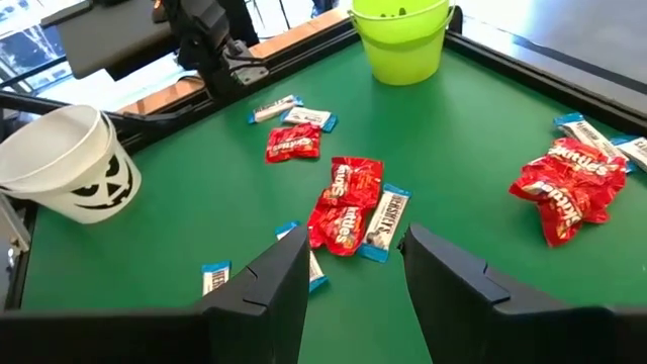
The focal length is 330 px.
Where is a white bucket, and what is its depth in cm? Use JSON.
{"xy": [61, 161], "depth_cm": 38.7}
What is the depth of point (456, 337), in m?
0.07
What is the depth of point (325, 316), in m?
0.31
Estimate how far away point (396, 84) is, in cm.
52.4
